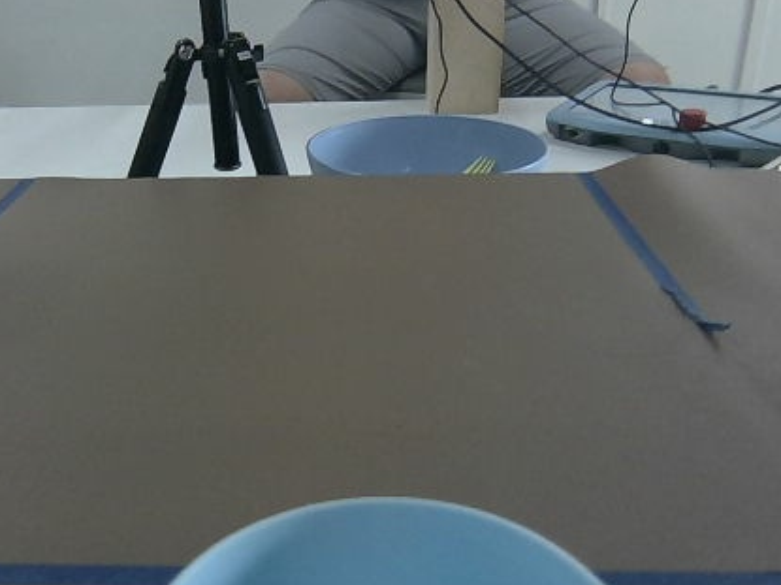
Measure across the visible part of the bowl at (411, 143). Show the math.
Real size ≈ 19.7 cm
Edges: (307, 144), (546, 144)
Size in the image = 546 − 307 = 239 px
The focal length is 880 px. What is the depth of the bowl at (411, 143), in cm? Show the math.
Distance = focal length × real size / size in the image = 880 × 19.7 / 239 = 72.5 cm
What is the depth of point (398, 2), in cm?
149.8
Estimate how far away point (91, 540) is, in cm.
28.7
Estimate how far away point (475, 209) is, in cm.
55.7
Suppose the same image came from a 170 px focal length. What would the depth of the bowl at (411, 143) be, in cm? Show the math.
Distance = focal length × real size / size in the image = 170 × 19.7 / 239 = 14.0 cm
